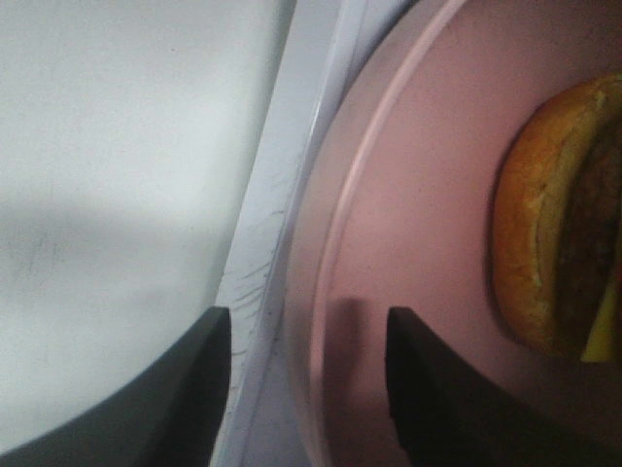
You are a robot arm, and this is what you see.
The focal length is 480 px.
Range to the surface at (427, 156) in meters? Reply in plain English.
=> That's 0.152 metres.
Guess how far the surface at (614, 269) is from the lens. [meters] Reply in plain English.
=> Around 0.141 metres.
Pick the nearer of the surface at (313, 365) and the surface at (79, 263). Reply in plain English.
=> That would be the surface at (313, 365).
